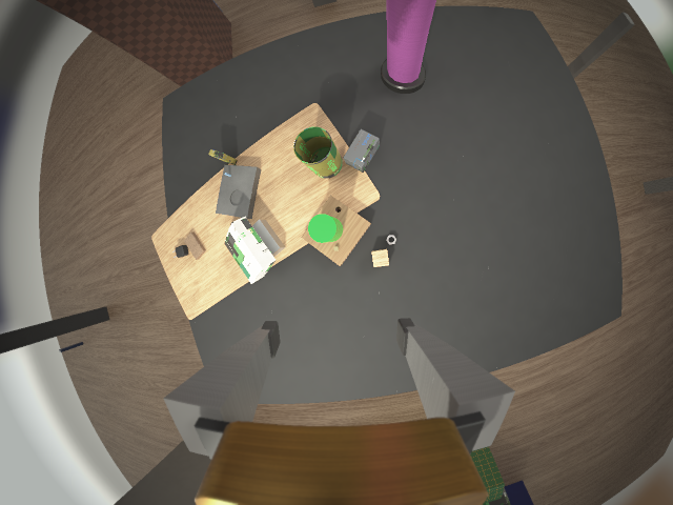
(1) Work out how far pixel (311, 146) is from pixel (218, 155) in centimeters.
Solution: Approximately 18.6 cm
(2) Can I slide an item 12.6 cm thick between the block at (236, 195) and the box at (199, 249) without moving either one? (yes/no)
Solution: No
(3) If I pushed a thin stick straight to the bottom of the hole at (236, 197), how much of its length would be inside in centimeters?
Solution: Approximately 0.4 cm
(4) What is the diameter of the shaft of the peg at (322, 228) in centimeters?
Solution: Approximately 4.3 cm
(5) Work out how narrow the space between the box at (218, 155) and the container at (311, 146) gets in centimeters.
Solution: Approximately 16.4 cm
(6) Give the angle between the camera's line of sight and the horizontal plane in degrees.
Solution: Approximately 80°
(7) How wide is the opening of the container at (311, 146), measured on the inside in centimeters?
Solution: Approximately 5.8 cm
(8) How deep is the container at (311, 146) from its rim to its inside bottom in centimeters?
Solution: Approximately 10.0 cm
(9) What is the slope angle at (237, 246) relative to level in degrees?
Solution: Approximately 38°
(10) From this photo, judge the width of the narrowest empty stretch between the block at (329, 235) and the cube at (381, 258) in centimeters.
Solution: Approximately 3.0 cm
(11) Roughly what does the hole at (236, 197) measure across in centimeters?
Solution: Approximately 3.2 cm
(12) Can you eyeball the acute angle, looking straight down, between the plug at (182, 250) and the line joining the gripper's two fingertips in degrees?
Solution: Approximately 14°
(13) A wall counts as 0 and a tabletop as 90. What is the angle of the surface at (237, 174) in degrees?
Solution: Approximately 90°
